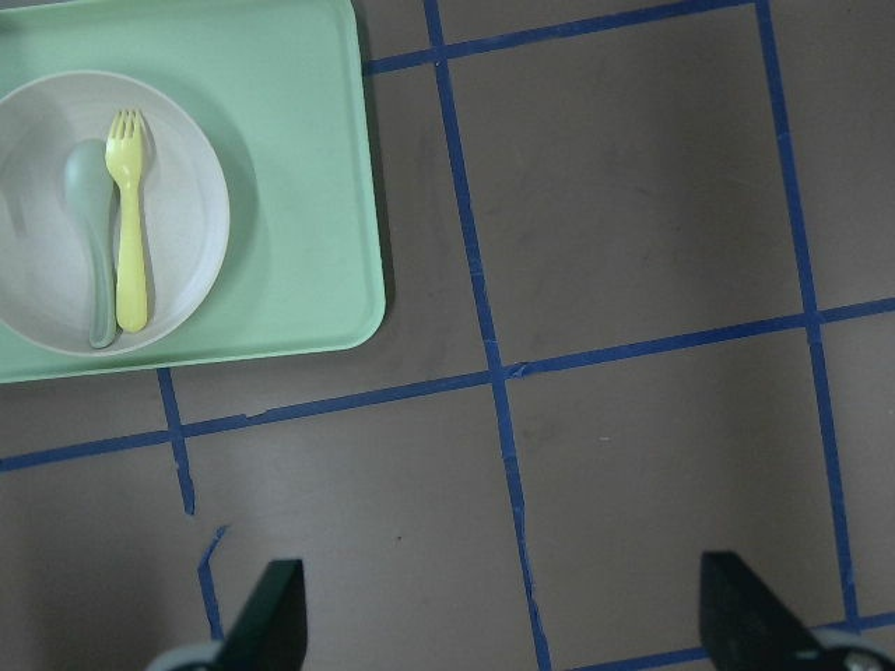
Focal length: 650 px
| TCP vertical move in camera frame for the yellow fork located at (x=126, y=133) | up |
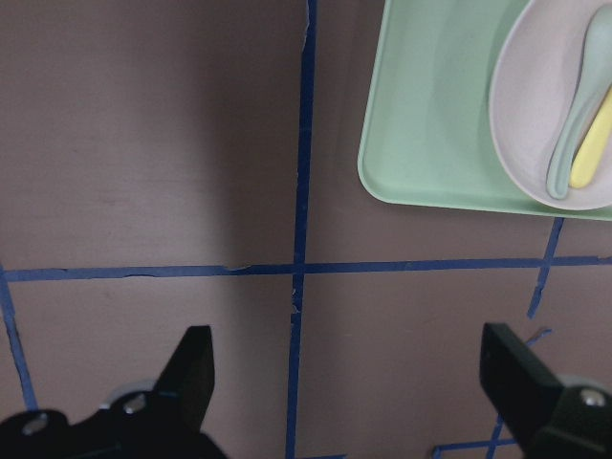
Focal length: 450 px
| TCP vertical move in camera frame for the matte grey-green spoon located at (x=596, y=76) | up |
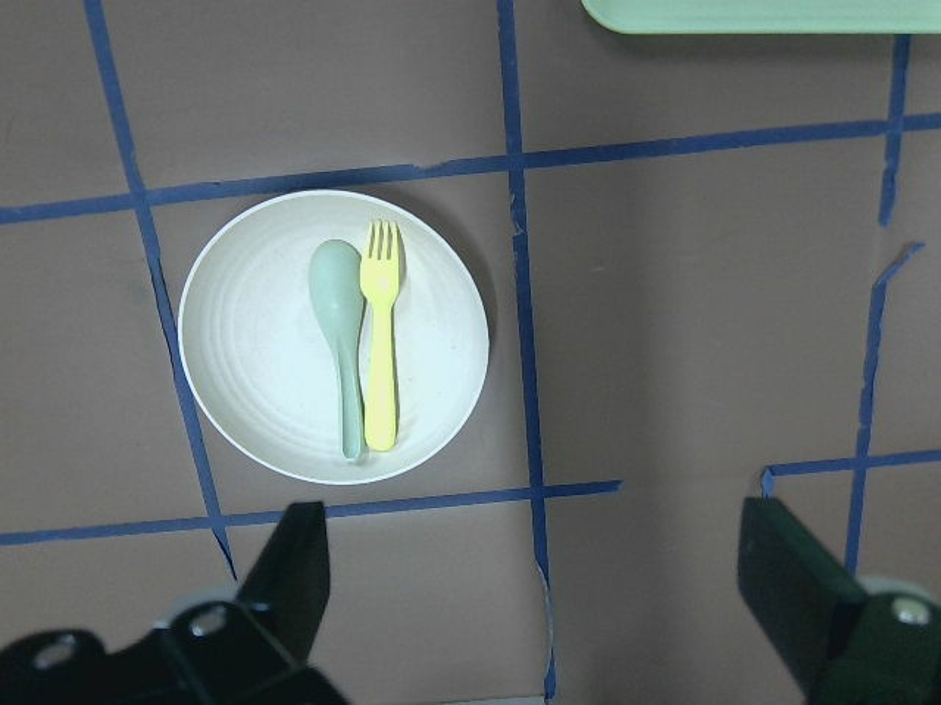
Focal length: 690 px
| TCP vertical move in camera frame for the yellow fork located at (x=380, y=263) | up |
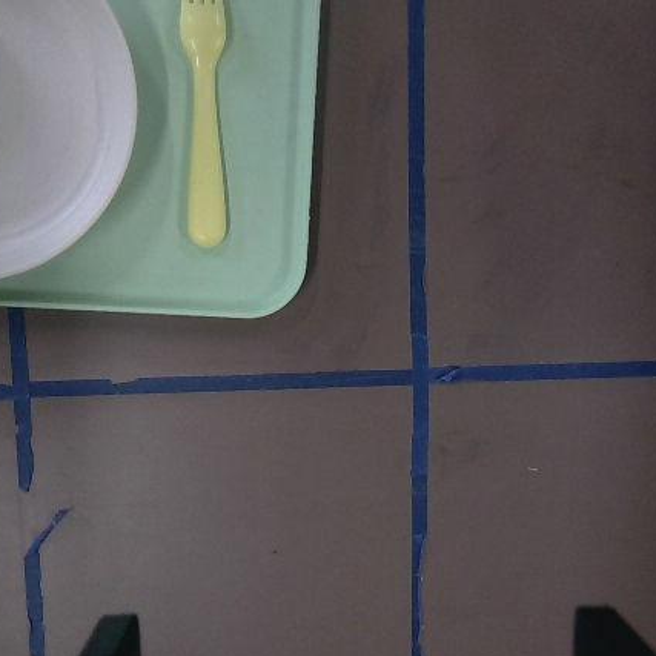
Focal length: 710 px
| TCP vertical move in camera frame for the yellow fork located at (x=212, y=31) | up |
